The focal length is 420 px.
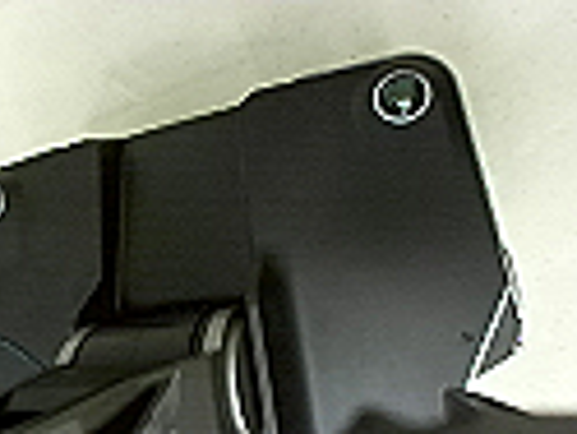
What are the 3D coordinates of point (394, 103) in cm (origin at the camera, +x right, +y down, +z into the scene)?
(10.2, -11.0, 41.4)

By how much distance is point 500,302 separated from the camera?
37.3 centimetres

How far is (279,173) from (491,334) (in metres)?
0.243

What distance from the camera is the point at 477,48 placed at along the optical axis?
0.672 meters

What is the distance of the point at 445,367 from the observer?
0.375 meters

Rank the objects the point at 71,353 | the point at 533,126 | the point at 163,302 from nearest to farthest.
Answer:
the point at 71,353 → the point at 163,302 → the point at 533,126

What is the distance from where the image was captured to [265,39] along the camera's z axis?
758 mm

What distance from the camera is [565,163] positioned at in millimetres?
635

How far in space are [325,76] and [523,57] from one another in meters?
0.390

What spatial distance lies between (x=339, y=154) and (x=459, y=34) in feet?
1.317

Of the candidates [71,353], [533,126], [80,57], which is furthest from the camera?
[80,57]

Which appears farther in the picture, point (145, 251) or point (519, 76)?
point (519, 76)

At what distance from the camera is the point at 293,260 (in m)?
0.413

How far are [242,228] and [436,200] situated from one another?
0.201 meters

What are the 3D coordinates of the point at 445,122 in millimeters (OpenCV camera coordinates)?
(148, -90, 410)

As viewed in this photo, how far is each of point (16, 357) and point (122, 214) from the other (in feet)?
0.707

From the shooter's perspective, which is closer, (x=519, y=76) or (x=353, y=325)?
(x=353, y=325)

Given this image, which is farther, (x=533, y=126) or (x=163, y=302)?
(x=533, y=126)

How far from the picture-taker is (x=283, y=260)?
16.33 inches

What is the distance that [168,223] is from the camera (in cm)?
49.9

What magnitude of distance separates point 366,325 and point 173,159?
12.25 inches

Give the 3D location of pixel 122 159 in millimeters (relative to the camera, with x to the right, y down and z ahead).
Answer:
(-221, -77, 538)

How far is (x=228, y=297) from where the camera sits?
44.5 centimetres
